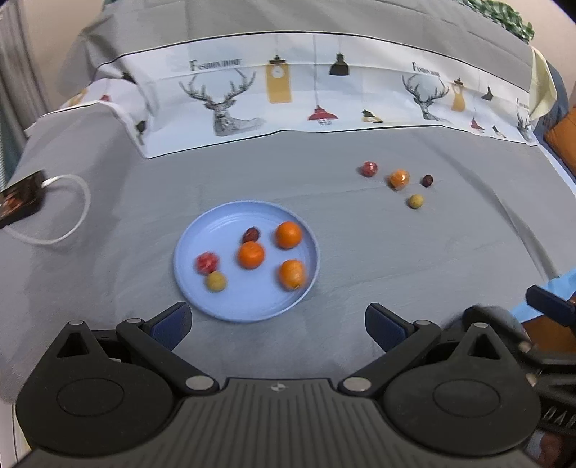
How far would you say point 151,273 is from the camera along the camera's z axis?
0.352m

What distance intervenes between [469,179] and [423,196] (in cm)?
18.0

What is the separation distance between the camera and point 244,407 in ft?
0.170

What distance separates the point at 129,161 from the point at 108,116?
0.104 meters

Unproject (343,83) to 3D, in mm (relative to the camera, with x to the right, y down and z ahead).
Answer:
(171, -421, 620)

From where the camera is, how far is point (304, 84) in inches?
24.07

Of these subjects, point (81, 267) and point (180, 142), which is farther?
point (180, 142)

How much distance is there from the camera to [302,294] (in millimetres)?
328

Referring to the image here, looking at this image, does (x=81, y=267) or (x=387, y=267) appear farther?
(x=387, y=267)

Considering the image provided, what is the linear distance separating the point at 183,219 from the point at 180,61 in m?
0.412

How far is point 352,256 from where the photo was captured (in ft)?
1.276

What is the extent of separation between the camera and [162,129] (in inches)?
22.17

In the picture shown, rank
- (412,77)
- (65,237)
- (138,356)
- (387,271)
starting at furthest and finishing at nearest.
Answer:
1. (412,77)
2. (387,271)
3. (65,237)
4. (138,356)

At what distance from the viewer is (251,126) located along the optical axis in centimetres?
59.1

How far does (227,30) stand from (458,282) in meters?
0.722

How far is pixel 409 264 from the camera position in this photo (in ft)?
1.251

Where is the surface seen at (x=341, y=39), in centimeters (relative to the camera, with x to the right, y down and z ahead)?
(15.7, -51.9, 53.5)

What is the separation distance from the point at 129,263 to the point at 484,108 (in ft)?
3.792

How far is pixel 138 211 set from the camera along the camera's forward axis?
1.387 ft

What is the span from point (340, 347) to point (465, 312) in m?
0.204

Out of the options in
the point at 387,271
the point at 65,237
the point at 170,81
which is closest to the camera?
the point at 65,237

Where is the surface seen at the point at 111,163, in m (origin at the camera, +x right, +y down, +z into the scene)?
(-0.295, -0.133, 0.385)

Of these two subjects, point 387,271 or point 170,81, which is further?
point 170,81
